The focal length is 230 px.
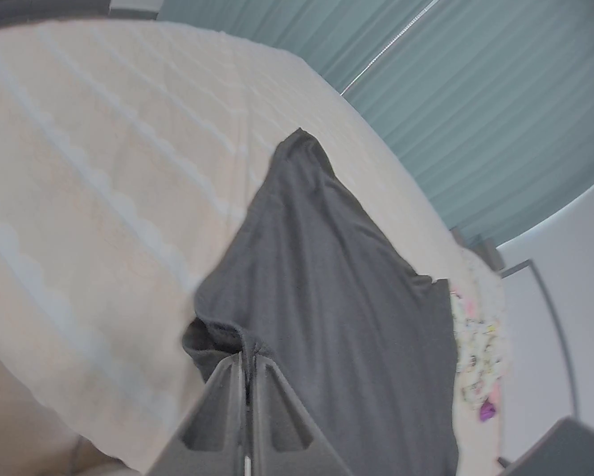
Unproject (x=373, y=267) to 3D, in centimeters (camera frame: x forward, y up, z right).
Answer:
(33.6, -4.2, 11.2)

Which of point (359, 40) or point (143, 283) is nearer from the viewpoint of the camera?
point (143, 283)

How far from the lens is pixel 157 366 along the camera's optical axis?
0.108 meters

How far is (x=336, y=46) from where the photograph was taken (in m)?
1.239

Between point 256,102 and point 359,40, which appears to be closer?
point 256,102

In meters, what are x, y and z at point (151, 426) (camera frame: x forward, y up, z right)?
(0.092, -0.110, -0.077)

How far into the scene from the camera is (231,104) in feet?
1.011

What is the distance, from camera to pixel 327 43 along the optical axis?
1238mm

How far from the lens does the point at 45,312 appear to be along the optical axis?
0.245ft

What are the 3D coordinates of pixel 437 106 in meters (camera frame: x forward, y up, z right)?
(1.300, 0.822, 0.935)

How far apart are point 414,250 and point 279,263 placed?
1.564ft

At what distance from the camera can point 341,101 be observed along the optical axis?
102.7 cm

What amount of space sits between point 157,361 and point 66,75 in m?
0.293

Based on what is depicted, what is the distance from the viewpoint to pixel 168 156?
18.4 cm

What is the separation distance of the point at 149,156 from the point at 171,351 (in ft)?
0.523

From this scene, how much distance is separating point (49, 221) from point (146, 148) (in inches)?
4.22

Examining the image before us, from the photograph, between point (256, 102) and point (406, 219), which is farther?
point (406, 219)

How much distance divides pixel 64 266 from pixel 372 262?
13.69 inches

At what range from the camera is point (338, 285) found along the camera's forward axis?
0.256 meters

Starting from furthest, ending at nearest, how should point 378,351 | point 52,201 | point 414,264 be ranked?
point 414,264 > point 378,351 > point 52,201

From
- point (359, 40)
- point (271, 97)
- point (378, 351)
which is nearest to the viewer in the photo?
point (378, 351)

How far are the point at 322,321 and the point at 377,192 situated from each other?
0.438 metres

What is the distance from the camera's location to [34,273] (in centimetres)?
7.6
